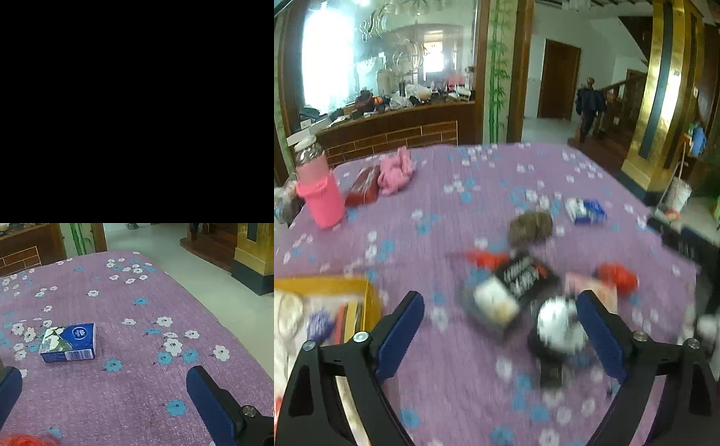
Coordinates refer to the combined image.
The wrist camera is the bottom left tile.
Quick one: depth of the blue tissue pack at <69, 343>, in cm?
24.7 cm
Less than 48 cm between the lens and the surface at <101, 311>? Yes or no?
yes
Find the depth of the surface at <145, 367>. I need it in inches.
9.3 in
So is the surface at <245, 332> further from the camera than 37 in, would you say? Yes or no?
yes
